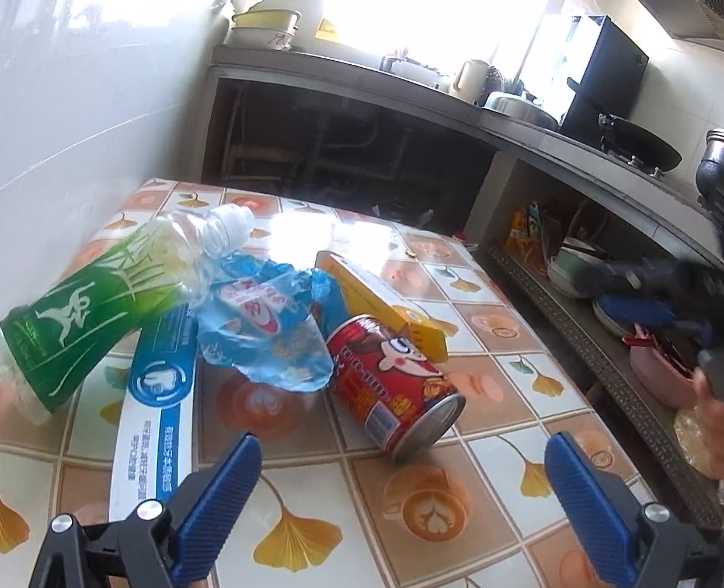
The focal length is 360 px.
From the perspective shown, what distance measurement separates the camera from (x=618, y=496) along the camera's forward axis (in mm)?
63

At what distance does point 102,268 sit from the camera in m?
0.189

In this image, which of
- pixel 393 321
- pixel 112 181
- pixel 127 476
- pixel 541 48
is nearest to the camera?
pixel 127 476

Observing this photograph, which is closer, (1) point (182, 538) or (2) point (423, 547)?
(1) point (182, 538)

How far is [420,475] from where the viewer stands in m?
0.225

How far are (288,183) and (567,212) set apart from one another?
46.25 inches

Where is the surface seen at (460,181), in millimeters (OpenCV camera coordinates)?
(428, -512, 1509)

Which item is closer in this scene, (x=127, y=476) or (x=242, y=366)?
(x=127, y=476)

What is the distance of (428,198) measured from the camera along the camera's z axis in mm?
1583

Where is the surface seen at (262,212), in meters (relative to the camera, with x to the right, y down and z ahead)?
(-0.158, -0.130, 0.545)

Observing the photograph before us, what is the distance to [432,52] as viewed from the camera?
4.850ft

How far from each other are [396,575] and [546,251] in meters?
1.082

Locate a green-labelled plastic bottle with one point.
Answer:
(101, 302)

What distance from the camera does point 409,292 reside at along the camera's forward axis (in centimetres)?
44.8

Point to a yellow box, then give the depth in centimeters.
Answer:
(381,302), 30.4 centimeters

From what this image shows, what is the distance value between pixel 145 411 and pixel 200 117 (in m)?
1.118

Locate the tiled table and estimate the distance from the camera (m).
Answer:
(340, 536), 0.174 m

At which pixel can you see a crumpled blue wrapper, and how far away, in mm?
(264, 326), 246 mm

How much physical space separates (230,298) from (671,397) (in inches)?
34.60

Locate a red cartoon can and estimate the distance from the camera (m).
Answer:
(392, 389), 0.213 m

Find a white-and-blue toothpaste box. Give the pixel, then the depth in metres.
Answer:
[153, 420], 0.172 metres

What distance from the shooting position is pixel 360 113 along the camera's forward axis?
1200 millimetres

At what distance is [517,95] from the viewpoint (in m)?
1.370
